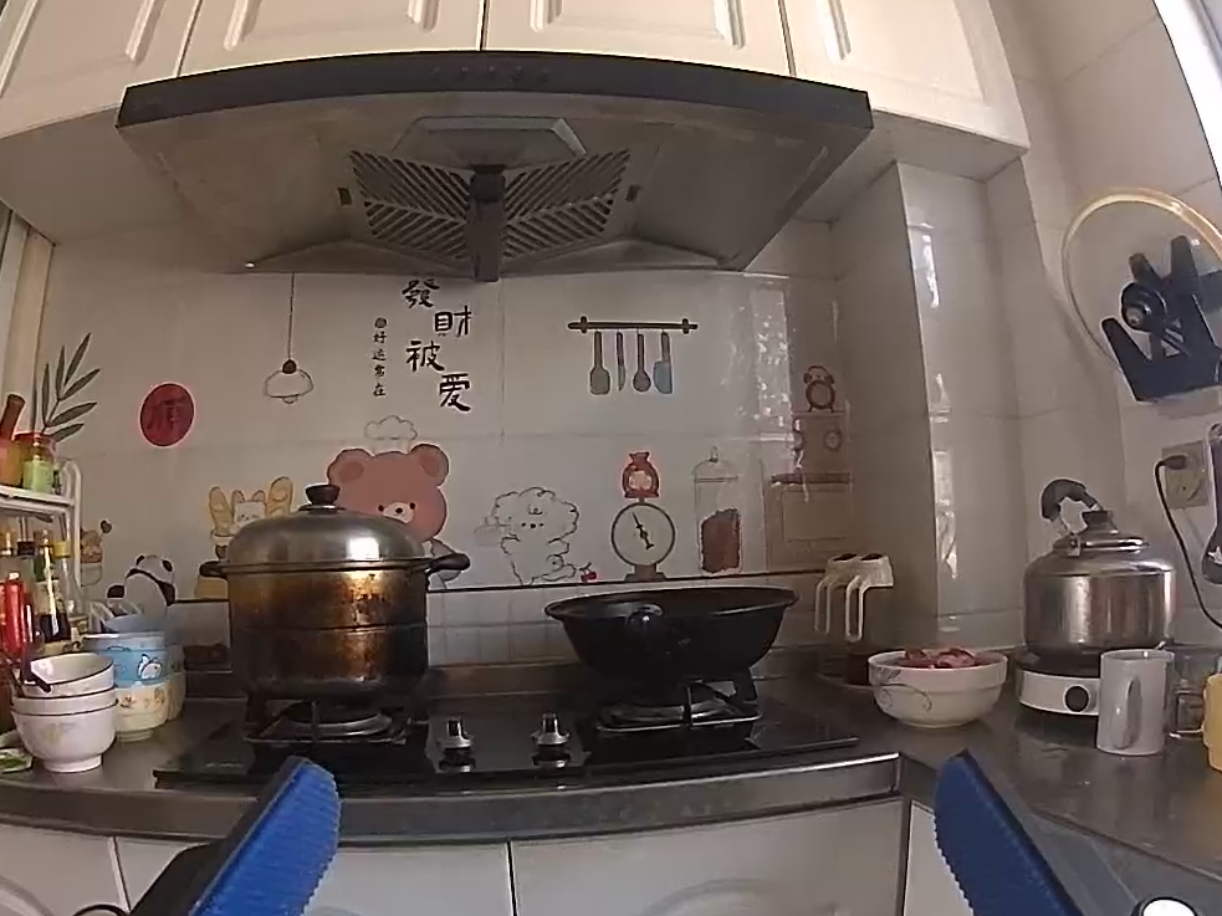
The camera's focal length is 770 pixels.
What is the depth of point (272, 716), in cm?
87.5
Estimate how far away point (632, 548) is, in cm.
124.0
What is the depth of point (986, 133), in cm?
95.2
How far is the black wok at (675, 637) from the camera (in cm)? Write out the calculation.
Actual span ≈ 25.0 cm
Opposite edges: (572, 644), (777, 631)
Span in the image = √((777 − 572)² + (644 − 631)²) = 205 px
Distance from the camera = focal length × actual span / span in the image = 770 × 25.0 / 205 = 93.9 cm
